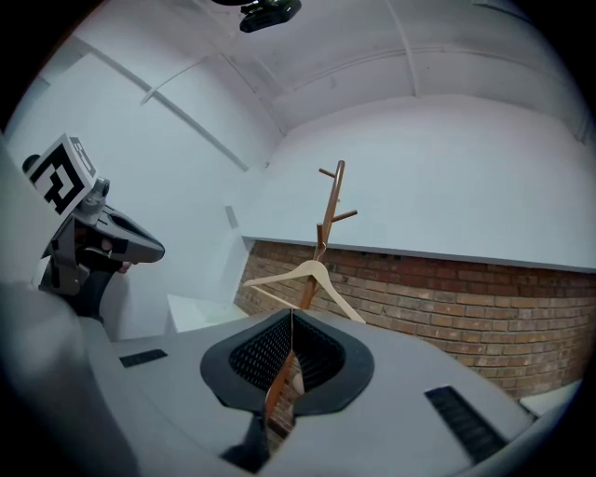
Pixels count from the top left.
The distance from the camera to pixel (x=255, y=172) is 145.1 cm.
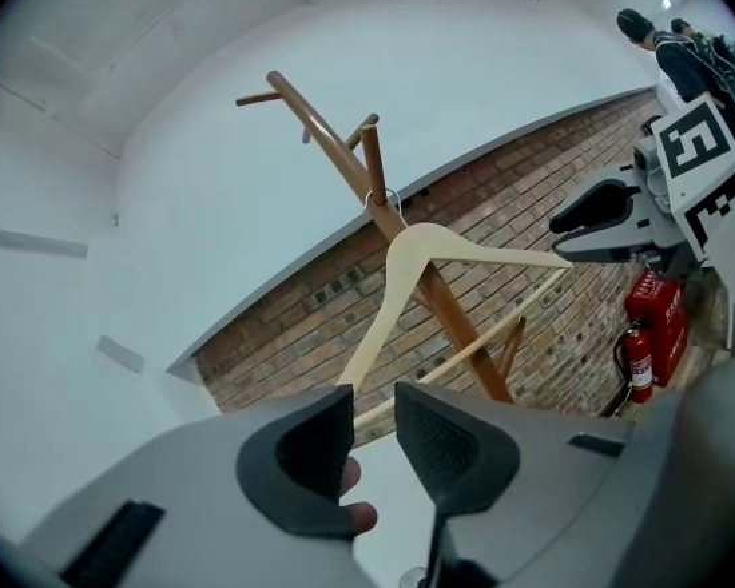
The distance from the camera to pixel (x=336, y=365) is 68.0 cm.
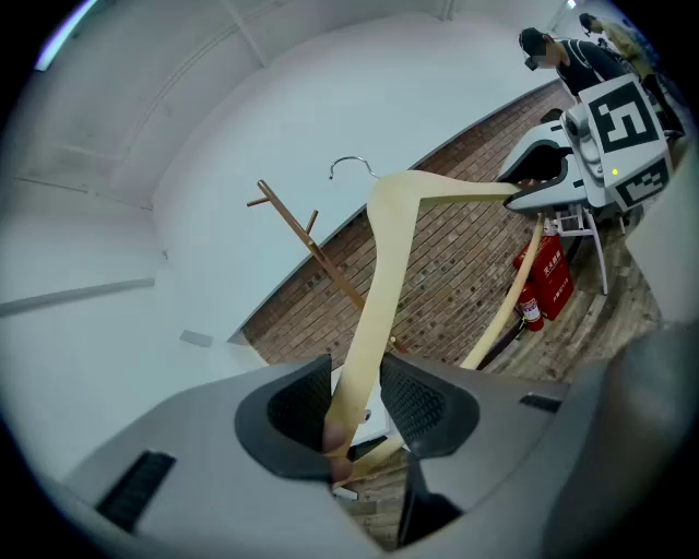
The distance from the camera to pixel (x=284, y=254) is 87.0 cm.
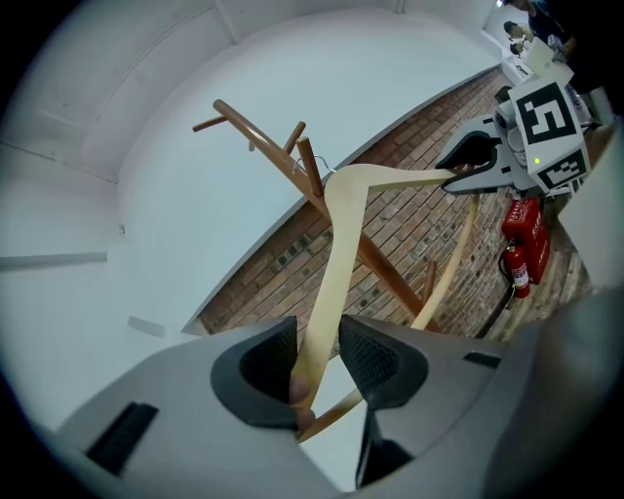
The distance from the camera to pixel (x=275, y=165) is 24.6 cm.
